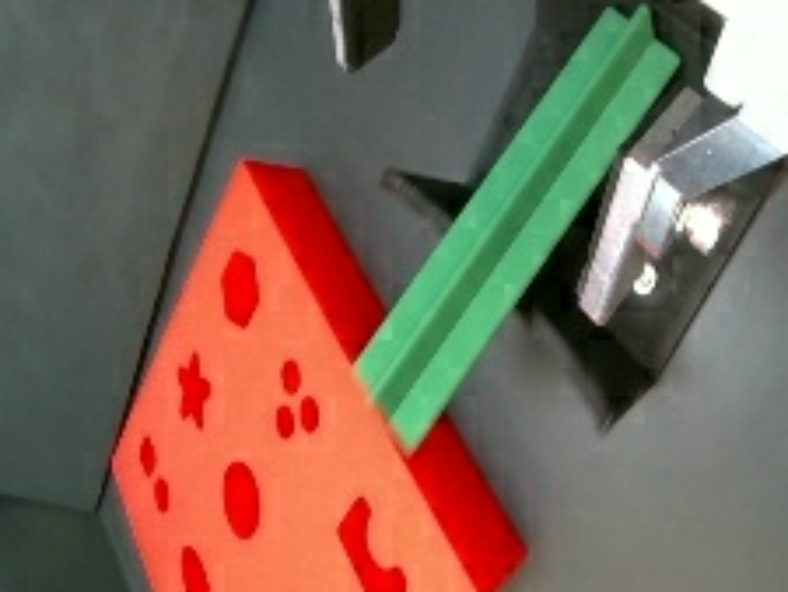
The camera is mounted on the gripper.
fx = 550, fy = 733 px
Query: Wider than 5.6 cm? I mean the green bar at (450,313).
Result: no
